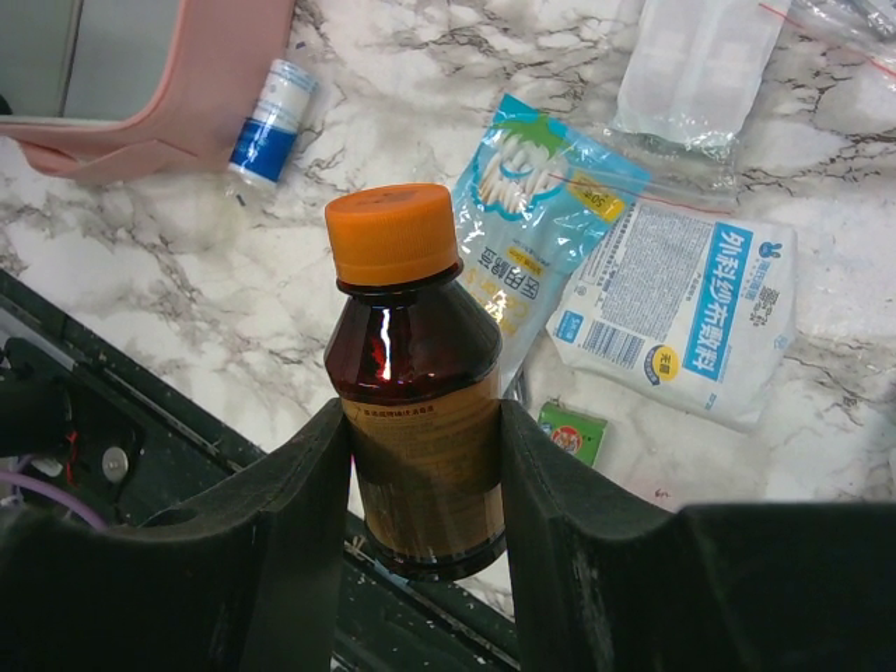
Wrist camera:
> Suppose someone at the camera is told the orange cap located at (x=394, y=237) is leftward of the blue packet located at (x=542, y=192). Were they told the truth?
yes
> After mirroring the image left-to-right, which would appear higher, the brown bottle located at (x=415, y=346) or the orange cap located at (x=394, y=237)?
the orange cap
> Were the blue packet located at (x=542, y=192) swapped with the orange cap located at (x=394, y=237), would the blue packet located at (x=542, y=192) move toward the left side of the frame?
yes
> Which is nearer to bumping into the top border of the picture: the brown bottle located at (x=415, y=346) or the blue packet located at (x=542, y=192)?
the blue packet
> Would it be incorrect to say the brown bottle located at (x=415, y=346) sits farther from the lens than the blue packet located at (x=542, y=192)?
yes
